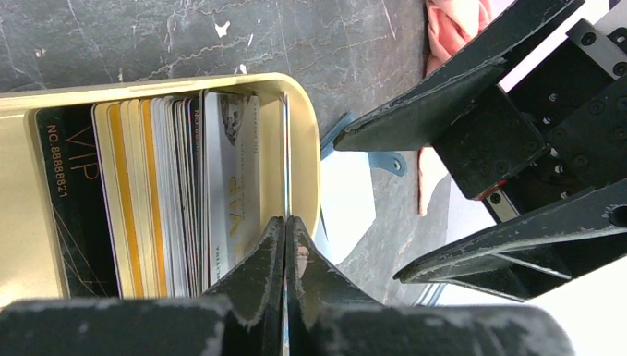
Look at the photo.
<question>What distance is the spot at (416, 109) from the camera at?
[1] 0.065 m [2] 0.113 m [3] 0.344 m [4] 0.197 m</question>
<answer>[4] 0.197 m</answer>
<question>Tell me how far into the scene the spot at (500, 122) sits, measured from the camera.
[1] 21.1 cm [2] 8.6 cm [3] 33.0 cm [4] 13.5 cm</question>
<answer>[1] 21.1 cm</answer>
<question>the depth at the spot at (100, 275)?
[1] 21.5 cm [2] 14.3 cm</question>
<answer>[2] 14.3 cm</answer>
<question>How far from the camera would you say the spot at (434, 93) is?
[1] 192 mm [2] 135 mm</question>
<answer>[1] 192 mm</answer>
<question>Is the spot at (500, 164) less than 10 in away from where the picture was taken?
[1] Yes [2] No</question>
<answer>[1] Yes</answer>
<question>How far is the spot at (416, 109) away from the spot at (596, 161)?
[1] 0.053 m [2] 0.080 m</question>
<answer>[2] 0.080 m</answer>
